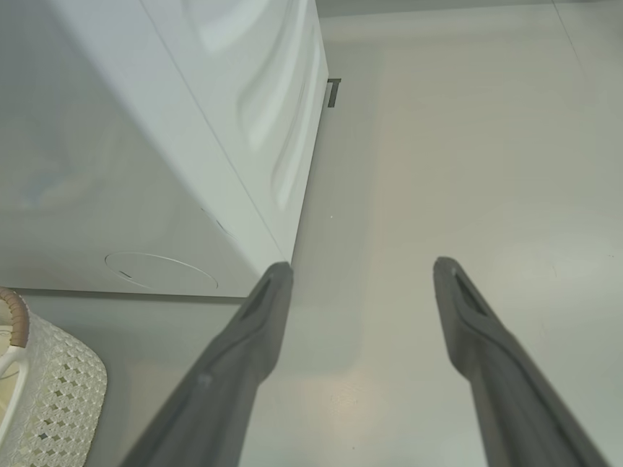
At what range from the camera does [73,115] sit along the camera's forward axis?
19.7 cm

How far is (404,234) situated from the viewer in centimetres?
45.0

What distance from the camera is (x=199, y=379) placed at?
0.07 m

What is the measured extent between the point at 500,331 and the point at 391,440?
31.1 centimetres

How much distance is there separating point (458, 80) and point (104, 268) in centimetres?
58.0

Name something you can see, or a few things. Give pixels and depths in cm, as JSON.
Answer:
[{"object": "washing machine", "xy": [118, 146], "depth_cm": 21.3}]

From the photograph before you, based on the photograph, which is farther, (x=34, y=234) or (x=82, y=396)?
(x=82, y=396)

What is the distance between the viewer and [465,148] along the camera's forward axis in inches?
19.78

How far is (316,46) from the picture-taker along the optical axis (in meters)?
0.55

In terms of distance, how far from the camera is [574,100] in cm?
50.8

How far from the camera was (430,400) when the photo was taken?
346 millimetres

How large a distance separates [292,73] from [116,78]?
275 mm

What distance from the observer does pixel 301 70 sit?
18.02 inches

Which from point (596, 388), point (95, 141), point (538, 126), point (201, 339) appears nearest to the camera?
point (95, 141)

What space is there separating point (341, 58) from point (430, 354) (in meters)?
0.56

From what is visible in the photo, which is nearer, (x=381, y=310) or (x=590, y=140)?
(x=381, y=310)

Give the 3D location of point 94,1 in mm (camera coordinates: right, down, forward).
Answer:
(-92, -99, 161)

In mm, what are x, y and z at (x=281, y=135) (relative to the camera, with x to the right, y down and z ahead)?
(-31, -104, 389)
